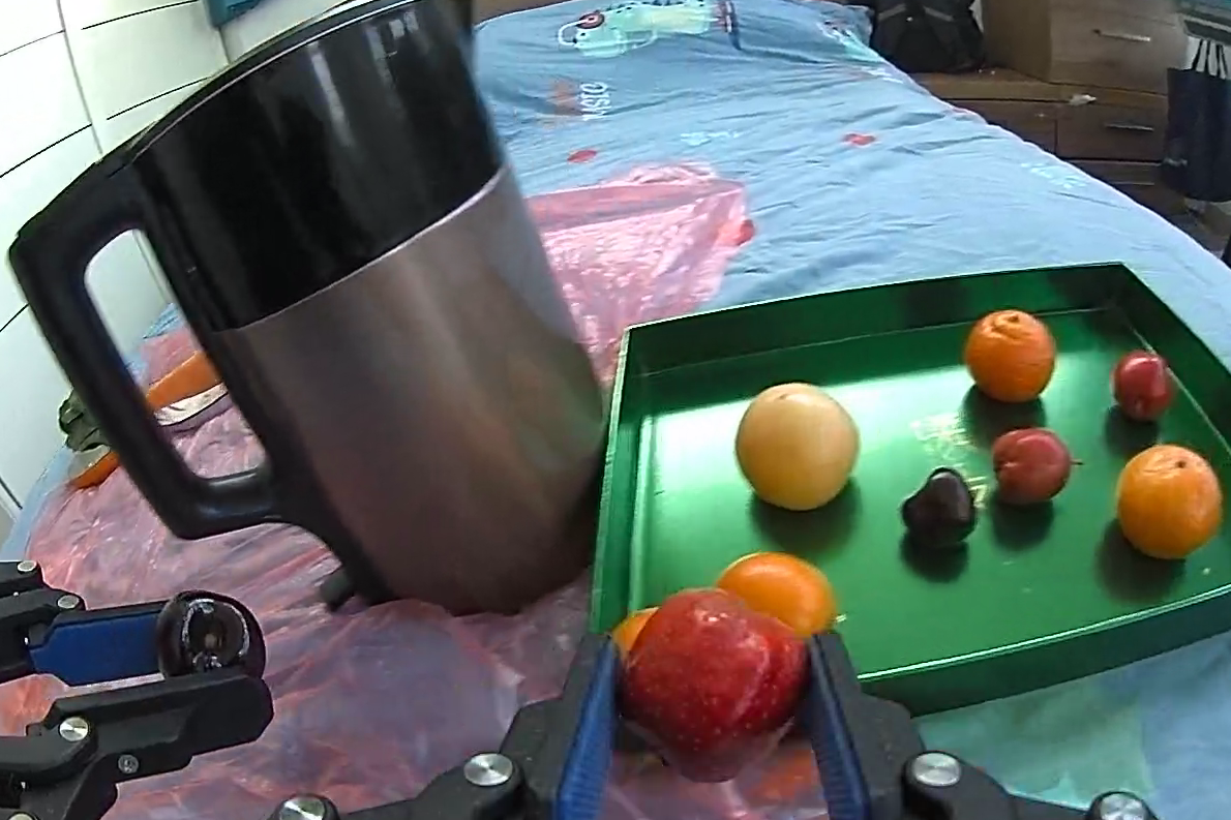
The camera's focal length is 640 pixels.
Query: A curtain drawn across the picture starting from the left side would cover which first, the kettle or the red apple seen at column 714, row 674?
Result: The kettle
Query: Compared with the pale round fruit seen at column 793, row 441, does the kettle have more room between it and the photo's bottom edge?
Result: Yes
Query: Trimming the picture from its right side, which would disappear sooner: the pale round fruit seen at column 793, row 441 or the kettle?
Result: The pale round fruit
Query: Lowering the maximum range of a depth filter until one of the kettle or the pale round fruit seen at column 793, row 441 is dropped, which goes first?
Result: The pale round fruit
